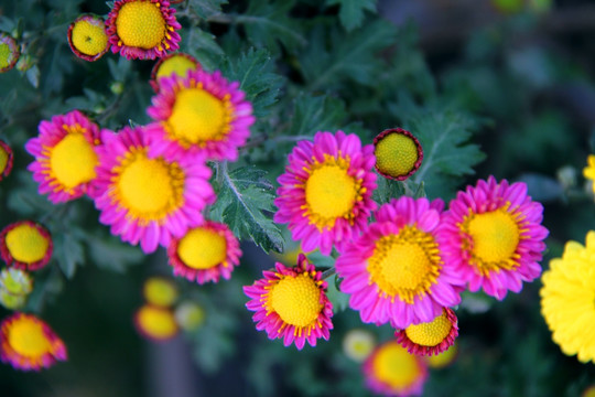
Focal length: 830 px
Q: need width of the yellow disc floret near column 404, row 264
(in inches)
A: 0.6 in.
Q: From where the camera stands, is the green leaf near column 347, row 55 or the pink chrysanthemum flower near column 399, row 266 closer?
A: The pink chrysanthemum flower.
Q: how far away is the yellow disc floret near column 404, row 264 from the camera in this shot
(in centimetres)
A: 16.1 cm.
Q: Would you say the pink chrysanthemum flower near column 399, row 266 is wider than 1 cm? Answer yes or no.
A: Yes.
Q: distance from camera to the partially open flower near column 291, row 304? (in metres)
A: 0.164 m.
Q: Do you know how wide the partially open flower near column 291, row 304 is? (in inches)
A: 0.7 in.
